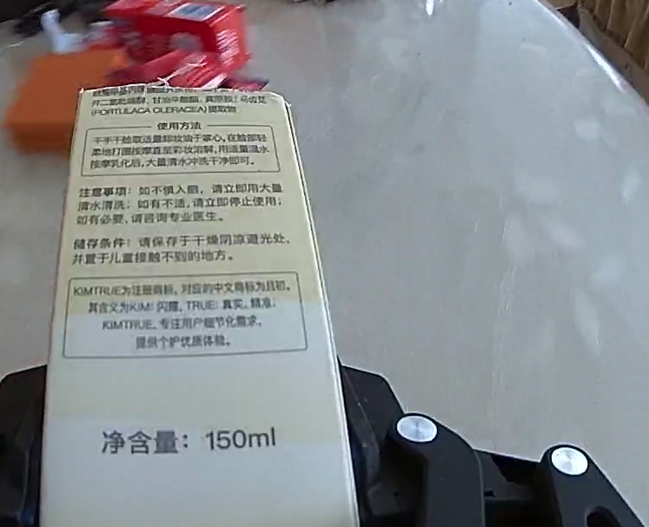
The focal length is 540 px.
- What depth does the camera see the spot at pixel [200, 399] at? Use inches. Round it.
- 3 inches
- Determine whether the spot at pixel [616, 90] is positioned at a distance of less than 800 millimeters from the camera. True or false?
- true
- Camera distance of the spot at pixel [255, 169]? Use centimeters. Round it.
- 10 centimeters
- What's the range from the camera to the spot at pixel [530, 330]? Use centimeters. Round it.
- 22 centimeters
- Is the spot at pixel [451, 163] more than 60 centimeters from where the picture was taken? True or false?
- false
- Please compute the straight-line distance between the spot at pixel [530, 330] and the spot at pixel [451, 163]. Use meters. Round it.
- 0.11 meters
